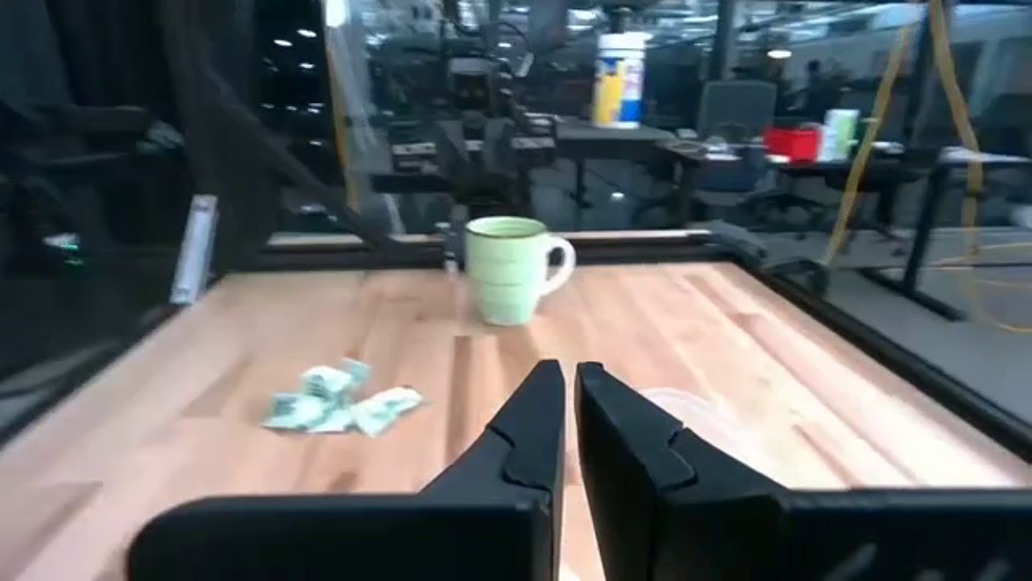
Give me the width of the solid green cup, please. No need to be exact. approx. 0.13 metres
